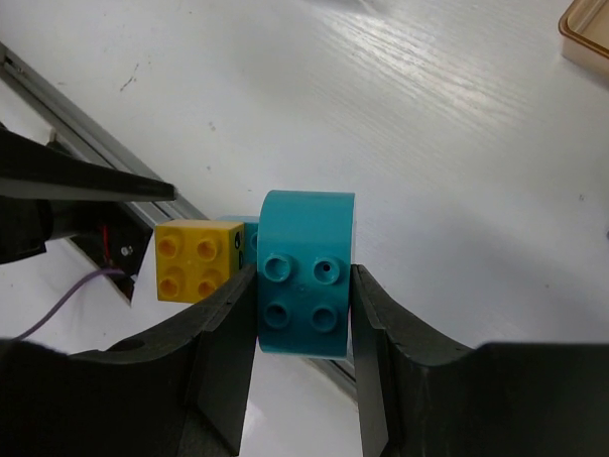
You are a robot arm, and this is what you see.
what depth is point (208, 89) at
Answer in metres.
0.373 meters
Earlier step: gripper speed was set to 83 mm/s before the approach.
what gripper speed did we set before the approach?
It was set to 83 mm/s.
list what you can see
Black gripper fingers, a rounded teal block, a yellow-orange block, a bit of another blue block, a dark pointed part, a purple wire, a pale surface with a metallic strip and the corner of a tan container.
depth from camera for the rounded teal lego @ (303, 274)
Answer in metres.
0.131 meters
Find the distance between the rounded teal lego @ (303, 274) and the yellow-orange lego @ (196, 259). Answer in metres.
0.050 meters
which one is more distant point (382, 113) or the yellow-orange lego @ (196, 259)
point (382, 113)
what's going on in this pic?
A wrist-camera view of black gripper fingers at a teal block with a rounded end, with a yellow-orange block beside it over a pale surface.
